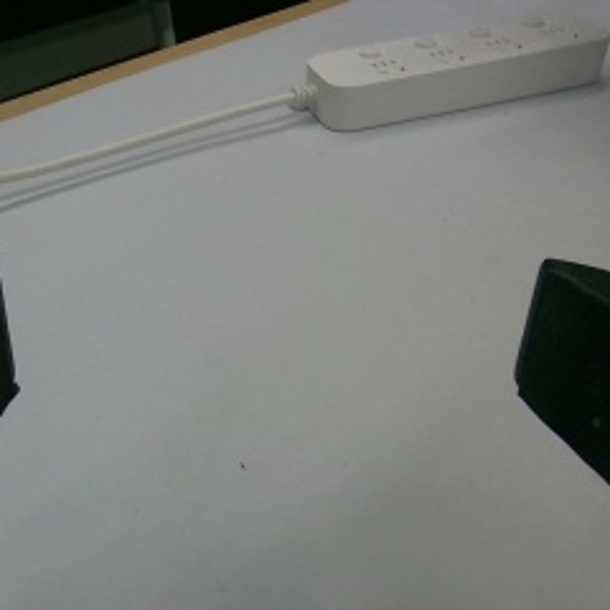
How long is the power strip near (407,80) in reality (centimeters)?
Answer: 20 centimeters, roughly.
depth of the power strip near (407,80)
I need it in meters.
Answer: It's roughly 0.36 meters from the lens.
